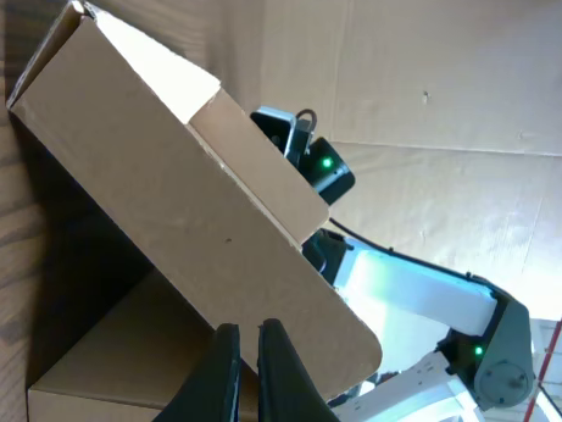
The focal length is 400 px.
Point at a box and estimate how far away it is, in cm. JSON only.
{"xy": [134, 117], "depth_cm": 11.5}
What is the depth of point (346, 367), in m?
0.117
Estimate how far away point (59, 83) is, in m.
0.116
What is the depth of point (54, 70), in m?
0.116
